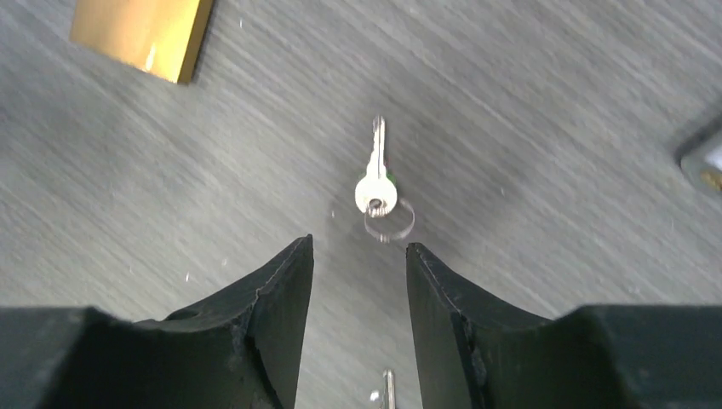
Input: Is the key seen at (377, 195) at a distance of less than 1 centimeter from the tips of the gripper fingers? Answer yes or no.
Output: No.
